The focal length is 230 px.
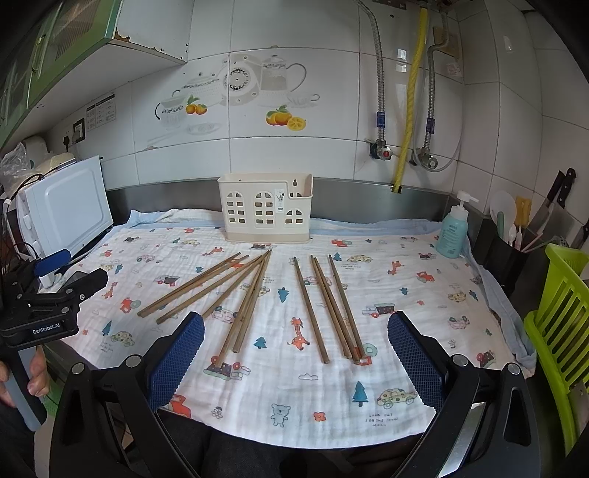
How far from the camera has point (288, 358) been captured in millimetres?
256

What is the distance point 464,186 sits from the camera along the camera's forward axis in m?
0.496

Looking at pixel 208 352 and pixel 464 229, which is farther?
pixel 464 229

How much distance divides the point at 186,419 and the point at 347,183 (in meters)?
0.575

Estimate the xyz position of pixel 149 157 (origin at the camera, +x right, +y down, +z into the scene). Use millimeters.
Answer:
(-438, -282, 544)

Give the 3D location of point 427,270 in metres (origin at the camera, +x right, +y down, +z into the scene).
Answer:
(0.278, 0.041, 0.410)

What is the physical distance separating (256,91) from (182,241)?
16.33 inches

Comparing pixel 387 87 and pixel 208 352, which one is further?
pixel 387 87

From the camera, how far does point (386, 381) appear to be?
0.719 feet

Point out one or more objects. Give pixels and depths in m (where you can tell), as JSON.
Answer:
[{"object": "teal soap bottle", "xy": [453, 232], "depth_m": 0.430}, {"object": "green rack", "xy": [563, 313]}, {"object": "black utensil pot", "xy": [504, 254]}, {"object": "cream plastic utensil holder", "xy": [267, 210], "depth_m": 0.455}]

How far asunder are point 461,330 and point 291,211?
38.9cm

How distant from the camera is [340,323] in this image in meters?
0.302

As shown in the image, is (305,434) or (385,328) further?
(385,328)

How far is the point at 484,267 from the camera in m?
0.399

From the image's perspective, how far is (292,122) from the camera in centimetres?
50.1

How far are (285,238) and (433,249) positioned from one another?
0.362m

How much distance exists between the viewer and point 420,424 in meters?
0.163

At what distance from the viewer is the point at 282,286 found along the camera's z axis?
1.210 ft
